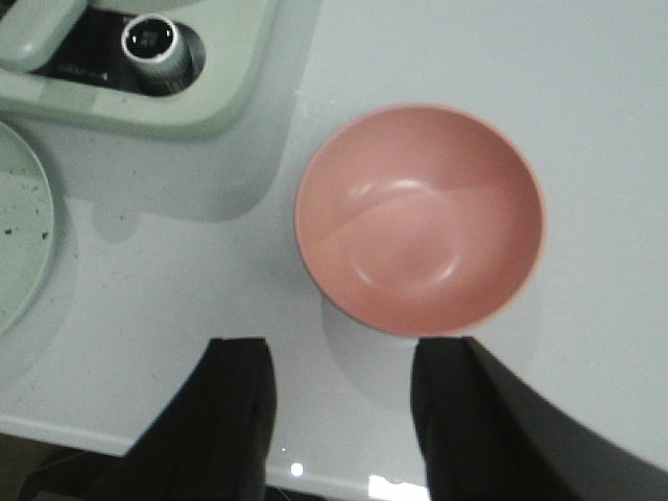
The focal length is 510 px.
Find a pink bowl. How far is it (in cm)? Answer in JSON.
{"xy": [421, 214], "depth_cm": 32.1}
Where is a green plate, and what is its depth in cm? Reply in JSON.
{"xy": [26, 203], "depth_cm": 33.5}
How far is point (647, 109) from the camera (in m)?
0.357
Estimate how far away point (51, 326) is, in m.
0.323
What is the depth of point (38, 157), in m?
0.346
